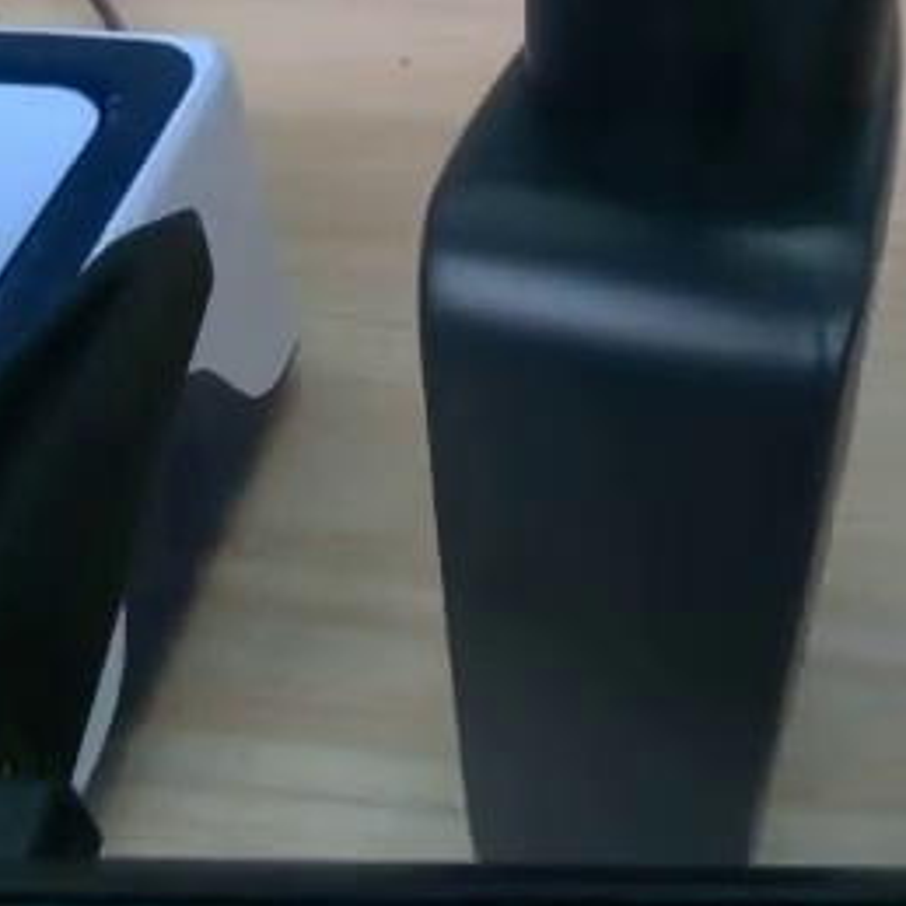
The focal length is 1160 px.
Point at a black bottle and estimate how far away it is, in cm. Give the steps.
Location: (669, 327)
Endpoints: (426, 227), (877, 281)
Apparent size = sqrt((877 - 426)**2 + (281 - 227)**2) = 454 px
True size ~ 3.6 cm
Depth = focal length * true size / apparent size = 1160 * 3.6 / 454 = 9.2 cm
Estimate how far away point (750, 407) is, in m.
0.09
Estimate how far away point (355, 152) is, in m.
0.30
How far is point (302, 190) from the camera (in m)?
0.28
